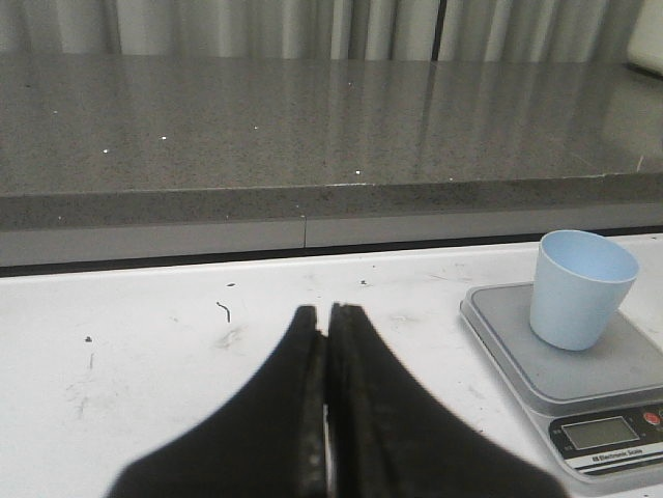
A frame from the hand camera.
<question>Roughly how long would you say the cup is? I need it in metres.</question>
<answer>About 0.101 meters.</answer>
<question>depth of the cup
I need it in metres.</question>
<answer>It's roughly 0.393 meters from the lens.</answer>
